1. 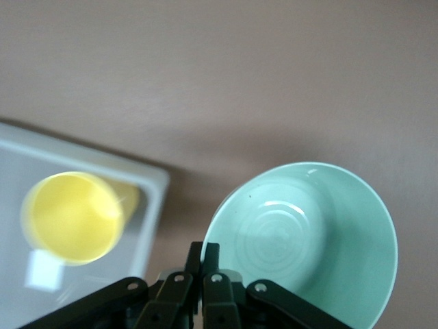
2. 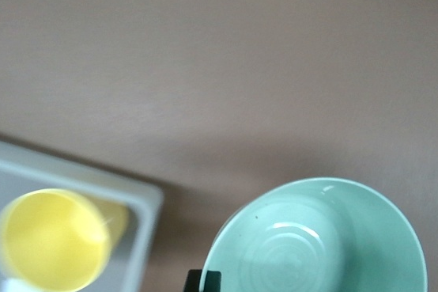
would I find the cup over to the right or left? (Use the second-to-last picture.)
left

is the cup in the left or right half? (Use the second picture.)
left

